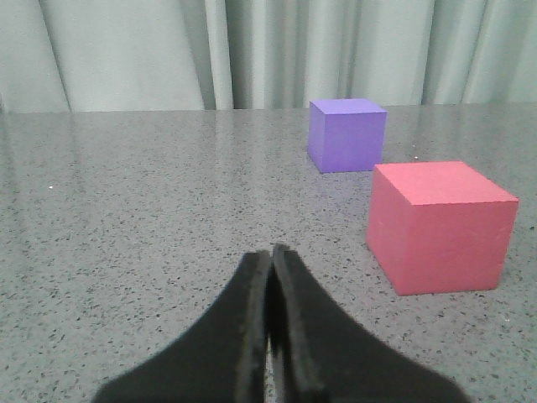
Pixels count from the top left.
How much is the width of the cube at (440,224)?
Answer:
85 millimetres
